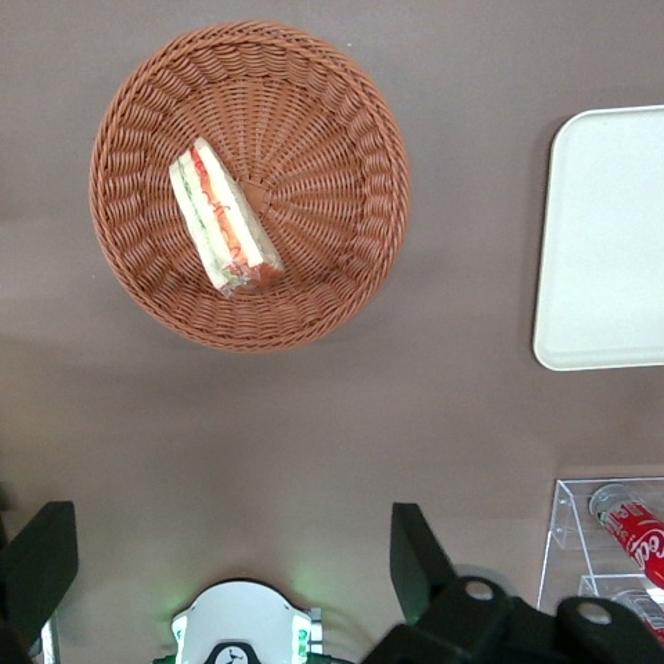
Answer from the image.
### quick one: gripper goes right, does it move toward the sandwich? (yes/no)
no

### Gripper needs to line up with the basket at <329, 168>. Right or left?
right

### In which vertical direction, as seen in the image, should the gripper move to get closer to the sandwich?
up

